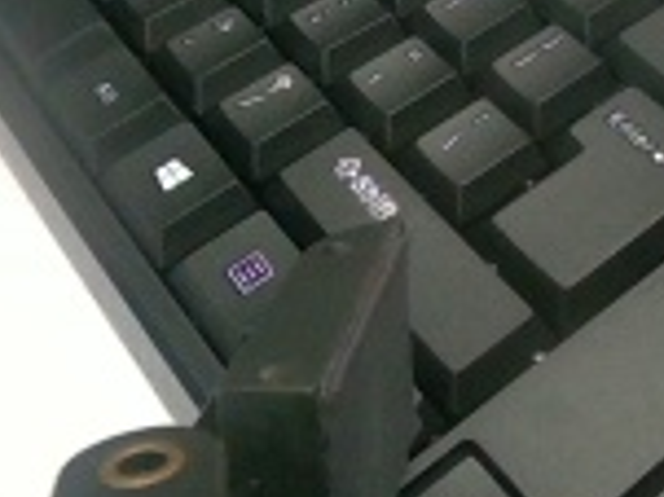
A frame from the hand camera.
[request] camera to pixel (565, 345) distance pls
[reply] 5.0 inches
[request] camera to pixel (424, 274) distance pls
[reply] 5.3 inches
[request] camera to pixel (274, 112) distance pls
[reply] 6.2 inches
